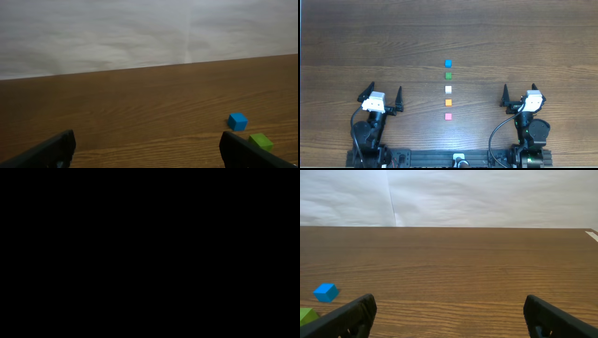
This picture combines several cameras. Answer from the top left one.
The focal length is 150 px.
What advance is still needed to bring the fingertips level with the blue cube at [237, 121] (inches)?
The blue cube at [237, 121] is 7.4 inches ahead.
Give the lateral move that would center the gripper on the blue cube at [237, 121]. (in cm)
18.0 centimetres right or so.
